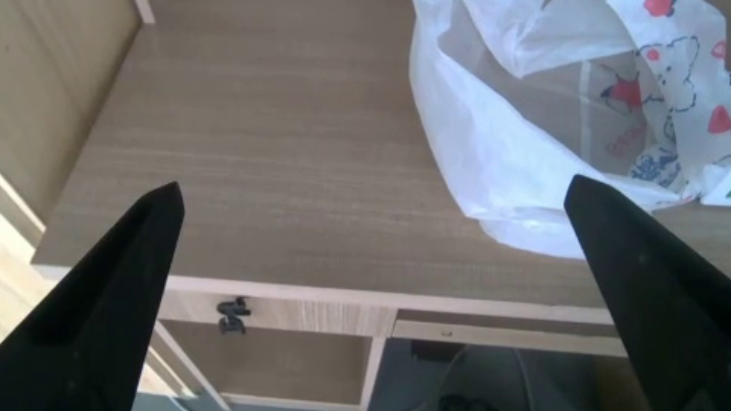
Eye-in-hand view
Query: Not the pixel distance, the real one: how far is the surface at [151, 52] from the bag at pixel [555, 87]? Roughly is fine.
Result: 44 cm
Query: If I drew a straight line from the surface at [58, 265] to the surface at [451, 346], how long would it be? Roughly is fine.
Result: 87 cm
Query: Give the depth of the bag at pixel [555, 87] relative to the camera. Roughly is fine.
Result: 55 cm
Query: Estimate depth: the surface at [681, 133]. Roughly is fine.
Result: 45 cm
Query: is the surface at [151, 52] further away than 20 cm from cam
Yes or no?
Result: yes
